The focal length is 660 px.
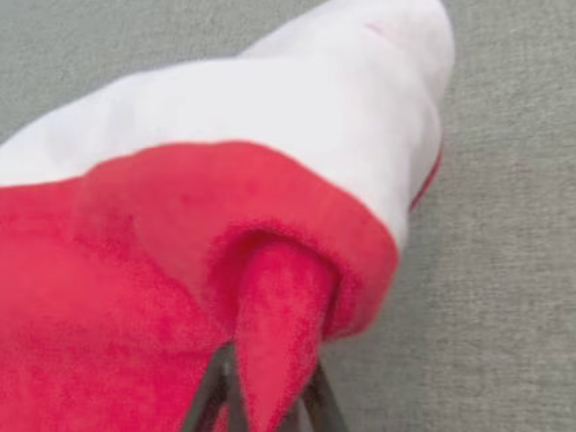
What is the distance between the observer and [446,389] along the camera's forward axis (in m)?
0.171

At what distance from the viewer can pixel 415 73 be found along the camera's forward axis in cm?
11.3

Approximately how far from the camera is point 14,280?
0.122 metres

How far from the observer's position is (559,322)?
171 millimetres

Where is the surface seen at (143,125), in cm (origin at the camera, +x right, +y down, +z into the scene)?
(-2.3, -1.4, 10.5)

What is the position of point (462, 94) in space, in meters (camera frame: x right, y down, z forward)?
(0.055, -0.038, 0.221)

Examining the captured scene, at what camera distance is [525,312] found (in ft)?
0.575

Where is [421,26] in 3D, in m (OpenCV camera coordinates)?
(0.022, -0.031, 0.116)

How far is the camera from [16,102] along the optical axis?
12.36 inches

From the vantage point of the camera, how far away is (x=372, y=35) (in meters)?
0.111

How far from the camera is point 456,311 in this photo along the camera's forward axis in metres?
0.181

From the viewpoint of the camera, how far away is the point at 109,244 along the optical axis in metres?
0.111
